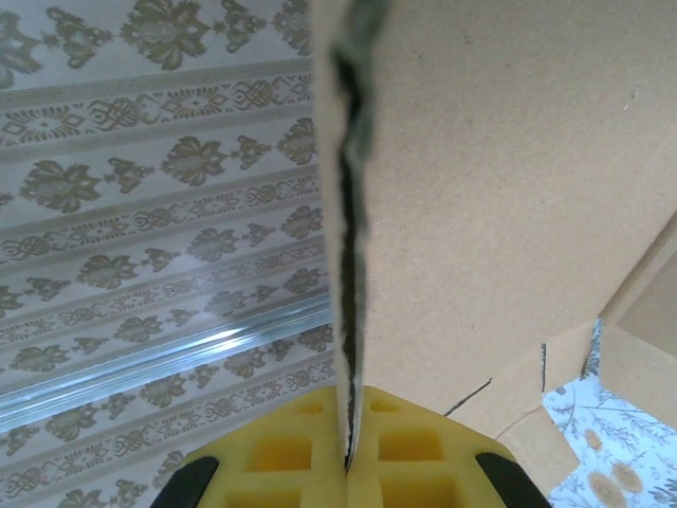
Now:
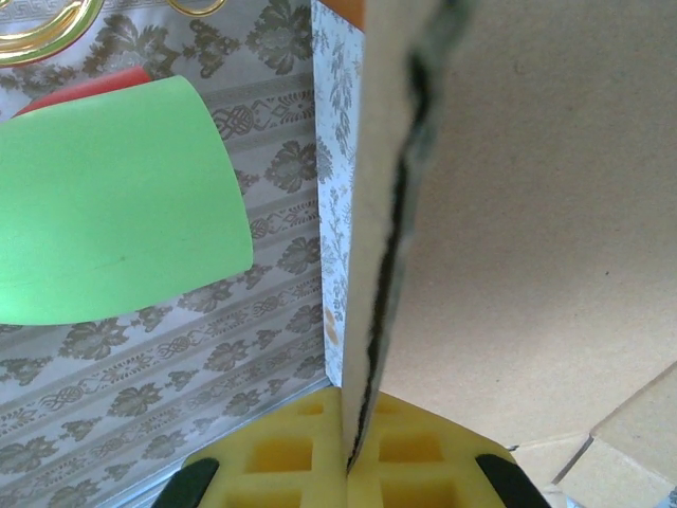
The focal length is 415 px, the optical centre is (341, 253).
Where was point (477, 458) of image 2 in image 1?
on the gripper
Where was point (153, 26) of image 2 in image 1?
out of view
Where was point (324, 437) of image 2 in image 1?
on the gripper
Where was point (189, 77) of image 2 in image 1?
out of view
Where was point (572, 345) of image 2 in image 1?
out of view
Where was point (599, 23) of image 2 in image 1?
out of view
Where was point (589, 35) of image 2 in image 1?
out of view
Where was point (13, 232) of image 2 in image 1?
out of view
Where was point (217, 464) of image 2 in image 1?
on the gripper
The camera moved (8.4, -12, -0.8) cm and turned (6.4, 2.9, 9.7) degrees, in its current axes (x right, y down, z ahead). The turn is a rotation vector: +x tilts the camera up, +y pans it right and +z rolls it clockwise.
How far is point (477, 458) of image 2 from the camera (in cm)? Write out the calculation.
Match in image 1: it moves with the camera, so can't triangulate
Estimated depth ≈ 6.2 cm
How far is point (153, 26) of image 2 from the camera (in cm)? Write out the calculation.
Match in image 1: out of view, so can't triangulate
Estimated depth ≈ 32.9 cm
